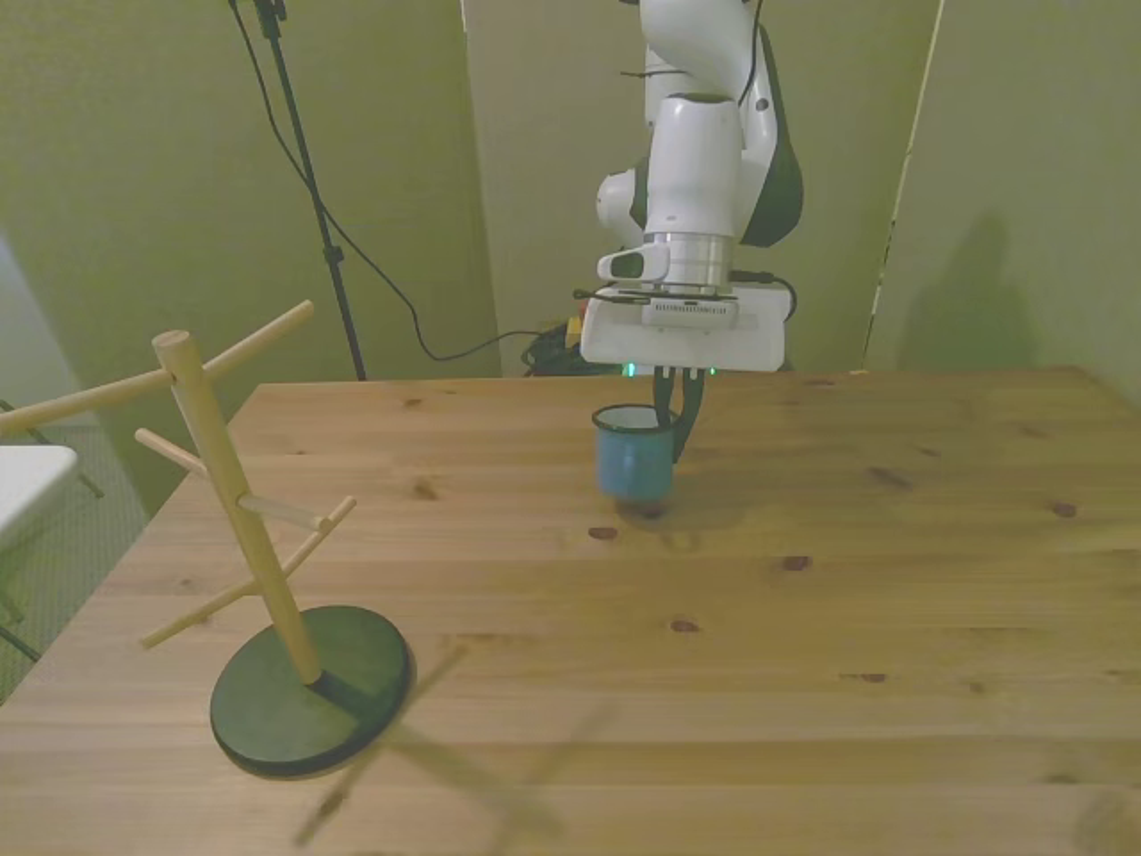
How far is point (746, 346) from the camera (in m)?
0.673
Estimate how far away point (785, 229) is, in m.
0.726
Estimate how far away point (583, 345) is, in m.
0.682
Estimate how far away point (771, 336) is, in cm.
66.9
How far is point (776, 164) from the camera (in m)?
0.710
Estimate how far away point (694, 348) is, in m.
0.676
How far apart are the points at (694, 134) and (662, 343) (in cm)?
18.8
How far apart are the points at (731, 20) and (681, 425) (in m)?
0.438
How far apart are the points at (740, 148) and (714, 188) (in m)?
0.048
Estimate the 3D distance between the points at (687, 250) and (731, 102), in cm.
13.8
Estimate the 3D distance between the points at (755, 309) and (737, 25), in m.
0.326
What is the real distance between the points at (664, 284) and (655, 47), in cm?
32.6
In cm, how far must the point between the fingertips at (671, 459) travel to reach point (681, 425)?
4.0
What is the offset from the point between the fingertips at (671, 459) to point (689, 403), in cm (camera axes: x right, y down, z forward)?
1.4, -5.6, -2.3
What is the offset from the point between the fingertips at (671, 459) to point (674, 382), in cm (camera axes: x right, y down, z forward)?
0.0, -7.7, -2.6
